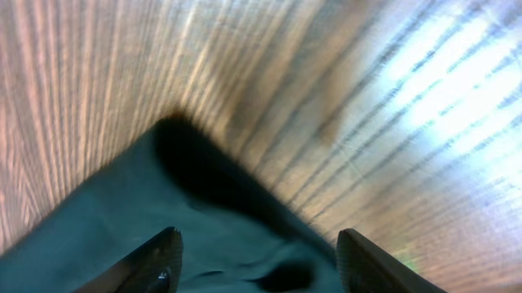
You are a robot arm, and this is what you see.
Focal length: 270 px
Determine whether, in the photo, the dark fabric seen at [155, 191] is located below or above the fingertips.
Above.
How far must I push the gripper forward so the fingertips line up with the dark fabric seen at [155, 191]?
Approx. 54 mm.
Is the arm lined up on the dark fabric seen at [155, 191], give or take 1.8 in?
No.
